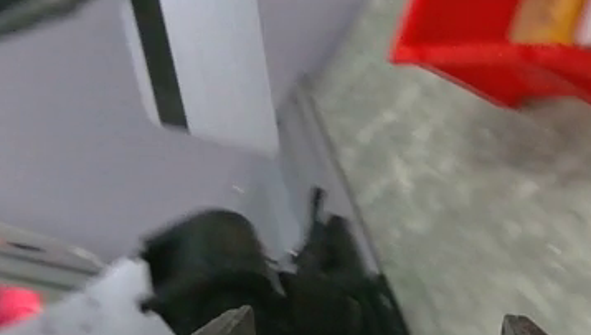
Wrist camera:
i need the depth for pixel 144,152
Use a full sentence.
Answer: In this image, the depth of pixel 144,152 is roughly 74.5 centimetres.
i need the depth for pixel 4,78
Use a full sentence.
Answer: In this image, the depth of pixel 4,78 is roughly 67.2 centimetres.
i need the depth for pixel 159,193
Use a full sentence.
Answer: In this image, the depth of pixel 159,193 is roughly 77.9 centimetres.
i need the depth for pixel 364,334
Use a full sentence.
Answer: In this image, the depth of pixel 364,334 is roughly 48.7 centimetres.
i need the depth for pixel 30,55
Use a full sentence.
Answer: In this image, the depth of pixel 30,55 is roughly 66.4 centimetres.
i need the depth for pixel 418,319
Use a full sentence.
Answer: In this image, the depth of pixel 418,319 is roughly 45.8 centimetres.
